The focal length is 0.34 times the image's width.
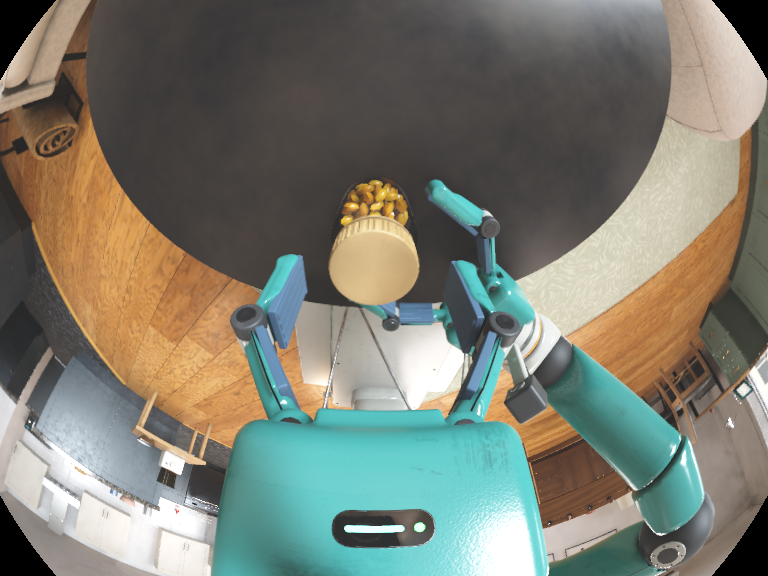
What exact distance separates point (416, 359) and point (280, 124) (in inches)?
23.30

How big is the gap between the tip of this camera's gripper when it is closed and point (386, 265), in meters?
0.01

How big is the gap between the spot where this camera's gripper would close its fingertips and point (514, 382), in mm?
127

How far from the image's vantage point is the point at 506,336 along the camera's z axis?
9.4 cm

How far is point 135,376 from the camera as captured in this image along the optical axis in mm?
1250

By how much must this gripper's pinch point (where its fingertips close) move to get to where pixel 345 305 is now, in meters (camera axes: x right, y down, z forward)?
(-0.040, 0.022, 0.160)

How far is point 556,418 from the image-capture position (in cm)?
168.2

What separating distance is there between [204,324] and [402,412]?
110.6 centimetres

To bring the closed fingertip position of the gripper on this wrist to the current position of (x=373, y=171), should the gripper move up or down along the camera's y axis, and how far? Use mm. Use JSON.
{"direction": "up", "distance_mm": 95}

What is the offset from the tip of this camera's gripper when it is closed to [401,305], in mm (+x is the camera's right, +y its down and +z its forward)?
(20, 18, 97)

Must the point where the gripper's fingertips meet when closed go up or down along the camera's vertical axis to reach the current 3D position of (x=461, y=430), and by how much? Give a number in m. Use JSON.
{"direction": "down", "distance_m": 0.035}

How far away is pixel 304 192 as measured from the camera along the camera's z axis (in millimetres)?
215

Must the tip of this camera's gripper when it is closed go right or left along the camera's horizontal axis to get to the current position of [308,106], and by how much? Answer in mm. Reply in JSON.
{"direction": "left", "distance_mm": 56}

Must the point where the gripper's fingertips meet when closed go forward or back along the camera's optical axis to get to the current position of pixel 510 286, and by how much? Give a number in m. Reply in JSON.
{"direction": "forward", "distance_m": 0.053}

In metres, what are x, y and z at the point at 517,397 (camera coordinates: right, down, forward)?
(0.086, 0.071, 0.145)

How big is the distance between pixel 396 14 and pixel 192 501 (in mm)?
4781

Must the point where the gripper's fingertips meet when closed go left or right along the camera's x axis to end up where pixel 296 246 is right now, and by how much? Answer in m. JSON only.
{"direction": "left", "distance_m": 0.082}

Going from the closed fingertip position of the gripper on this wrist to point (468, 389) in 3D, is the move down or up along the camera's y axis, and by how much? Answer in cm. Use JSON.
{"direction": "down", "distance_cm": 3.4}

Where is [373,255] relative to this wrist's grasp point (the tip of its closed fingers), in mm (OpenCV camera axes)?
(-2, -15, 4)

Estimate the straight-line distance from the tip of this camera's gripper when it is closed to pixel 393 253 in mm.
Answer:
19
